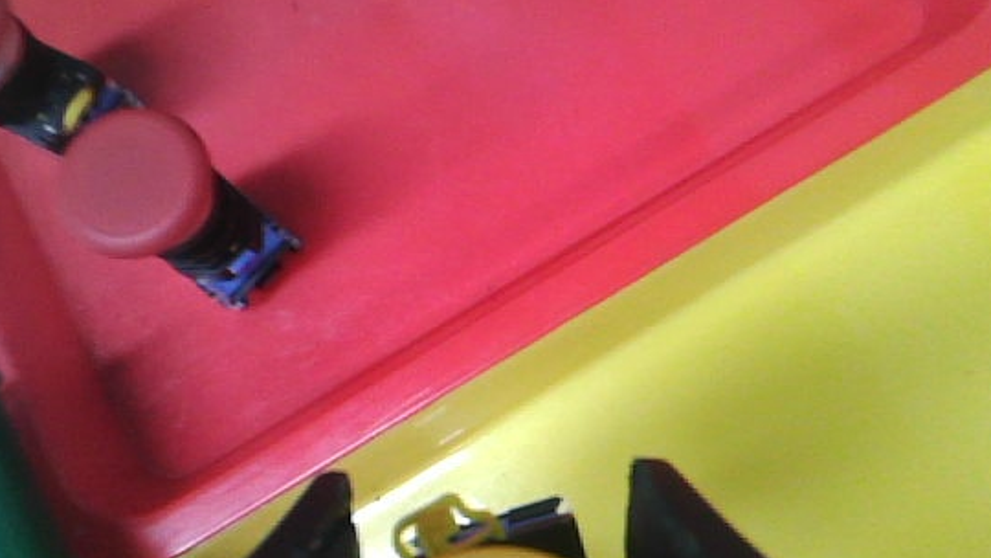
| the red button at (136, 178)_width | 3.6 cm. |
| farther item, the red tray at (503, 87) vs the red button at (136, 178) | The red tray. |
